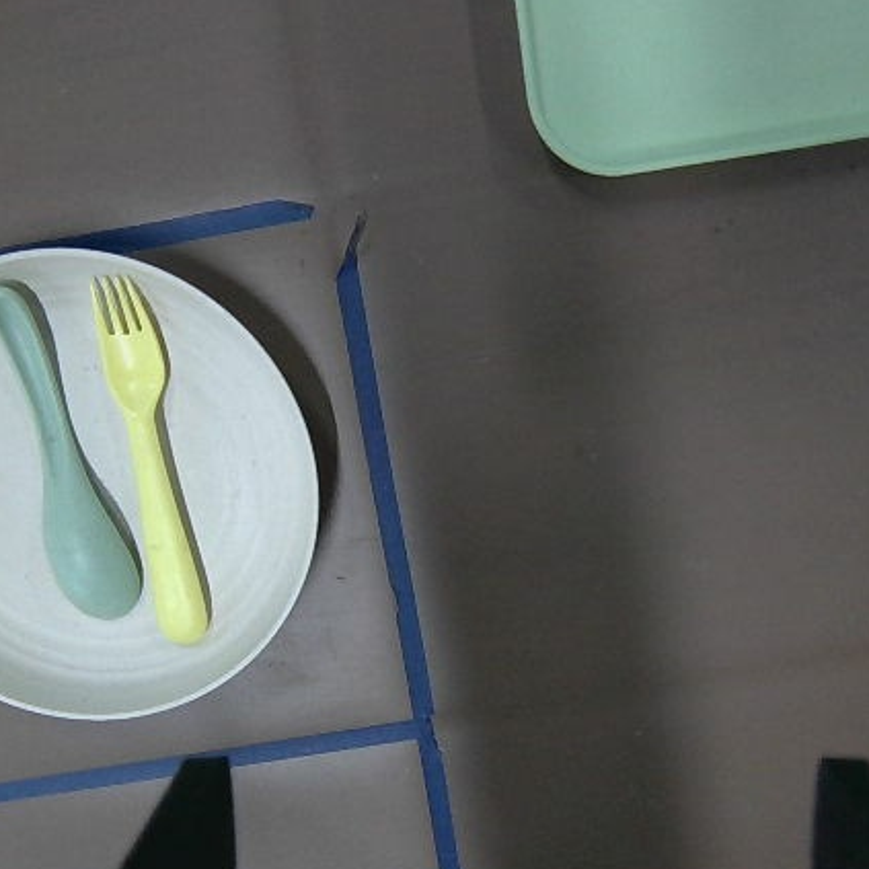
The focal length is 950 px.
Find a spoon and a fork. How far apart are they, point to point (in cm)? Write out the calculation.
Spoon: pixel (93, 559), depth ≈ 42.4 cm
Fork: pixel (128, 337), depth ≈ 40.1 cm
Difference across the image ≈ 9.9 cm
Depth difference = 42.4 - 40.1 = 2.3 cm
Straight-line distance = √(difference across the image² + depth difference²) = √(9.9² + 2.3²) = 10.2 cm
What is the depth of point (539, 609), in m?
0.437
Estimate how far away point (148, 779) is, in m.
0.458
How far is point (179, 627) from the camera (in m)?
0.428
